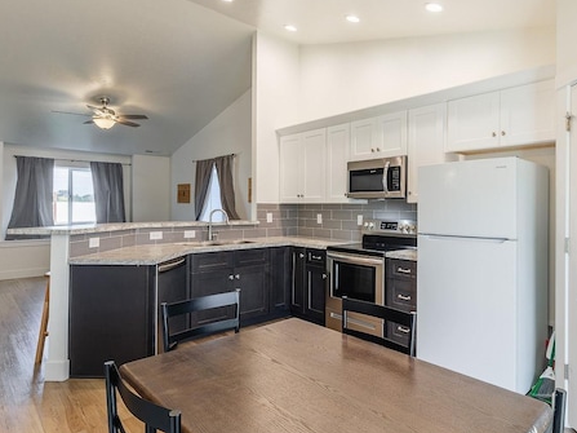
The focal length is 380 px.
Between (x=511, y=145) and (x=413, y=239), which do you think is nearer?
(x=511, y=145)

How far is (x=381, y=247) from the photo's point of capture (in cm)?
391

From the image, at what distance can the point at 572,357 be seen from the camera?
209 centimetres

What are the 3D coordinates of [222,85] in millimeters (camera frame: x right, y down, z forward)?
(-970, -1981, 5889)

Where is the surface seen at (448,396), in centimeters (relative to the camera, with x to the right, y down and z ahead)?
(48, 54, 112)

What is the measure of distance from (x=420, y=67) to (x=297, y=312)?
2940 millimetres

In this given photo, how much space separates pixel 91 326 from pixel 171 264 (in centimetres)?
71

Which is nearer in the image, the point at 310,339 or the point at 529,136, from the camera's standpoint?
the point at 310,339

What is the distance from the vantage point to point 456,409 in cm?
104

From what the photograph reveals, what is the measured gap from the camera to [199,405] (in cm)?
113

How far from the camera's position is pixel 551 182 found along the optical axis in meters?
2.77

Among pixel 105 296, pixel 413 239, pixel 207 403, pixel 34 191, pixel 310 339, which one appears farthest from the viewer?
pixel 34 191

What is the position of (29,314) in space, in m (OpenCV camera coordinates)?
(-3.04, 1.16, 4.93)

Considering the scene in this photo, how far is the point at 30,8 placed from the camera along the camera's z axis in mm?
3942

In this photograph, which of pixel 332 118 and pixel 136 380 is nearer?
pixel 136 380

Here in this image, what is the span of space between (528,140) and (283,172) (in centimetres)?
288

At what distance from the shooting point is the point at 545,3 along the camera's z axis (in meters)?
2.59

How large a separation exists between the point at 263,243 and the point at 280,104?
6.08 ft

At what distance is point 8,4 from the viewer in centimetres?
387

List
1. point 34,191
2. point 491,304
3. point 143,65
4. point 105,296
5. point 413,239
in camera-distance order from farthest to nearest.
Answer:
point 34,191
point 143,65
point 413,239
point 105,296
point 491,304

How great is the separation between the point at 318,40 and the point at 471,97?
2.22 metres

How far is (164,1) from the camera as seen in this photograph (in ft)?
13.1

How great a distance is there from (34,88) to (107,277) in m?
3.68
